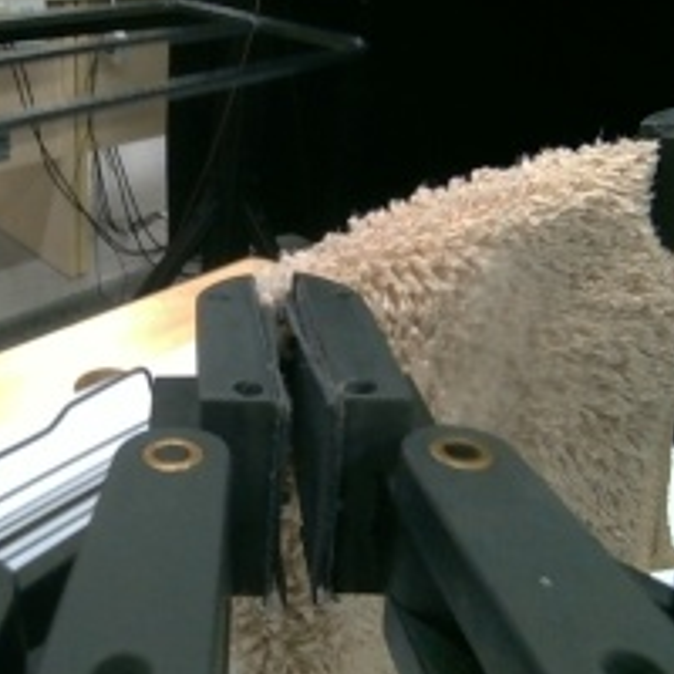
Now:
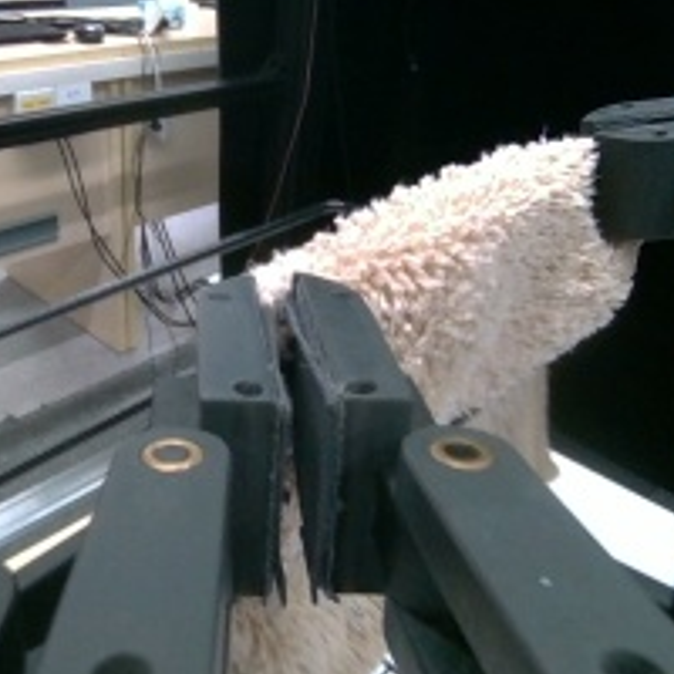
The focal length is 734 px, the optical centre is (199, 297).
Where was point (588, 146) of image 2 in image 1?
moved
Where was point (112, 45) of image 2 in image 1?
out of view
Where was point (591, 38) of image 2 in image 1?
out of view
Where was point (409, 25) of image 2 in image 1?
out of view
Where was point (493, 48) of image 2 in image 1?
out of view
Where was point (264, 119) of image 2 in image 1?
[214, 45]
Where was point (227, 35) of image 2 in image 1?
out of view
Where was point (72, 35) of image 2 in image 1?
out of view
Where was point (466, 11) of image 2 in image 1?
out of view
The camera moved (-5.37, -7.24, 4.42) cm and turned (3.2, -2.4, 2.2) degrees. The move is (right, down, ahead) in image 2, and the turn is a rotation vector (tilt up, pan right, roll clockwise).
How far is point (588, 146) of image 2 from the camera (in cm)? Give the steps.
Same point in image 1: it moved, so can't triangulate
Depth by eye ~ 15.8 cm
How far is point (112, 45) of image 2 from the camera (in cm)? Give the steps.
Same point in image 1: out of view, so can't triangulate
Depth by eye ~ 150.4 cm
